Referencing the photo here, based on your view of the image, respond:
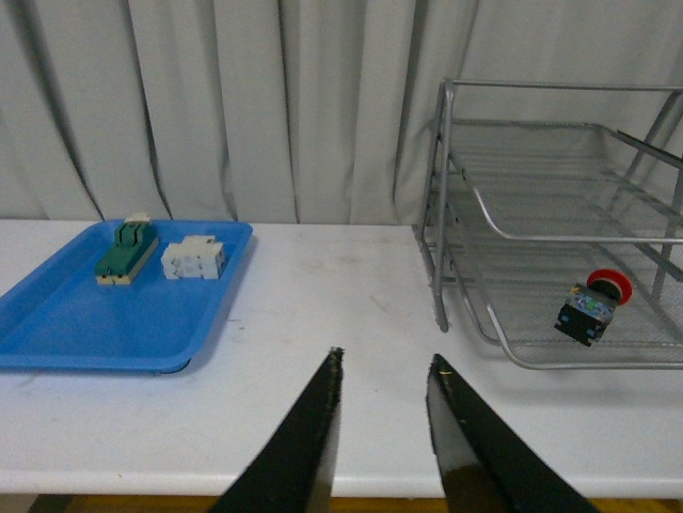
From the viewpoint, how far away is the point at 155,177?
0.703 meters

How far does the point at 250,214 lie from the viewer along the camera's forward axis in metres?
0.733

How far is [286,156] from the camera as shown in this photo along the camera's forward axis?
2.193 ft

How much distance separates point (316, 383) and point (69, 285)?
1.992 ft

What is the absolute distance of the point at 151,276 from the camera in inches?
23.53

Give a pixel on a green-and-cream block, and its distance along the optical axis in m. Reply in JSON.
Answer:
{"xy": [125, 253], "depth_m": 0.594}

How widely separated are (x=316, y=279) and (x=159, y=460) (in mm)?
308

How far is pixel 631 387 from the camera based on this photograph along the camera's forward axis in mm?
446

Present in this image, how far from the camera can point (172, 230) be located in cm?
68.4

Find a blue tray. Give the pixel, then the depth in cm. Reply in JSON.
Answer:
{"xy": [116, 298], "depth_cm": 55.0}

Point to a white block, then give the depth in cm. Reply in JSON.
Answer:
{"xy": [192, 258], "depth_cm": 57.9}

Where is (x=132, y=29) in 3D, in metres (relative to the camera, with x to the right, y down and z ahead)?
(-0.283, -0.317, 0.573)

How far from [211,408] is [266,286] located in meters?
0.208

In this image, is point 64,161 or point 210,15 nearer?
point 210,15

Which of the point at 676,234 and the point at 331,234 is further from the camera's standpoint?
the point at 331,234

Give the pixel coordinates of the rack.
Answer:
(555,215)

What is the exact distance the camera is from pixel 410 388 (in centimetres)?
43.5

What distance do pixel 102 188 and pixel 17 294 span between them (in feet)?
0.816

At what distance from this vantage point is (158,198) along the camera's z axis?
71.6 centimetres

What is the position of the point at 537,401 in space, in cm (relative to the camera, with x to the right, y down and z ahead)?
(19.7, 13.9, 42.5)

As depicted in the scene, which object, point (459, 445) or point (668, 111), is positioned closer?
point (459, 445)
